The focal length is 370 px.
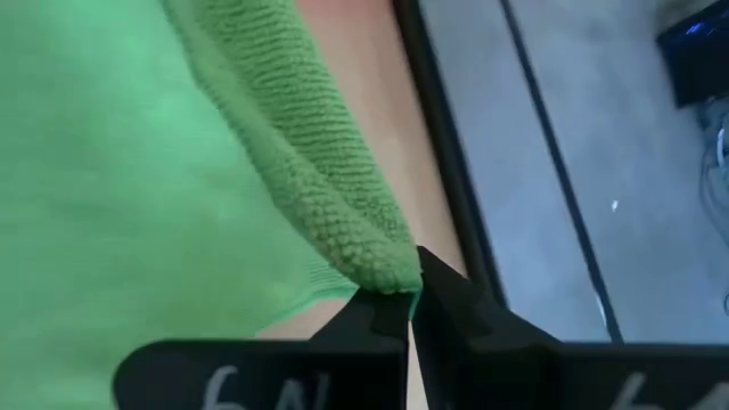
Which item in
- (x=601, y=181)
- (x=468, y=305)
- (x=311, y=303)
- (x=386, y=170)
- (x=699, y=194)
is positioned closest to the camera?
(x=468, y=305)

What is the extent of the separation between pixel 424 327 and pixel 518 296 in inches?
51.03

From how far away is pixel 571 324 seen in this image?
1.330m

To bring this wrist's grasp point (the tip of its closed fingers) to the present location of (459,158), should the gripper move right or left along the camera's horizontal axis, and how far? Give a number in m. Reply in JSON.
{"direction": "right", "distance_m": 0.079}

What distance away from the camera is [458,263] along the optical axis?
323 mm

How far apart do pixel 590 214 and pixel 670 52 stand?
1311 millimetres

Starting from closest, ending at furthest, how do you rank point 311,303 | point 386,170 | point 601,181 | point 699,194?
point 311,303, point 386,170, point 601,181, point 699,194

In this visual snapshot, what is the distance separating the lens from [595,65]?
66.94 inches

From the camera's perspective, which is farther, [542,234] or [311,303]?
[542,234]

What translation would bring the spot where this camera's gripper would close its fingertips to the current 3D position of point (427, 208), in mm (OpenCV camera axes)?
(47, -14, 212)

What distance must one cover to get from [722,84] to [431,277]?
2573mm

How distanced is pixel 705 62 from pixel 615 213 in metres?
1.096

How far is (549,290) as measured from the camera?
131.1cm

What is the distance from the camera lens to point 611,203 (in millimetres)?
1544

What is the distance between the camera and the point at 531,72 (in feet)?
4.977

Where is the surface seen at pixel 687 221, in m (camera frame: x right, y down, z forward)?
(1.574, 0.086, 1.756)

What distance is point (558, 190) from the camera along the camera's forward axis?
1445mm

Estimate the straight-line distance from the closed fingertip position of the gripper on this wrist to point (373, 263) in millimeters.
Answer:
23

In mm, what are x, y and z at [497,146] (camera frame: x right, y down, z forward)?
(489, -207, 1324)

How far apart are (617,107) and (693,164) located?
592 mm

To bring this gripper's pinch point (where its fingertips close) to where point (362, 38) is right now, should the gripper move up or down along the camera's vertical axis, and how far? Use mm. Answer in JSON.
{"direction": "up", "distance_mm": 166}

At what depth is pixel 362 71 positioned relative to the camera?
1.047 feet

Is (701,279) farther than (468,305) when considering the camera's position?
Yes

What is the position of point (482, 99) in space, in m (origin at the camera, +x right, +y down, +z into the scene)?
(0.436, -0.376, 1.325)

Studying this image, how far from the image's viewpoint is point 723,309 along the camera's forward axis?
176.0 centimetres

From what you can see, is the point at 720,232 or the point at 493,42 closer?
the point at 493,42

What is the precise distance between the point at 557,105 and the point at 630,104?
0.526 m
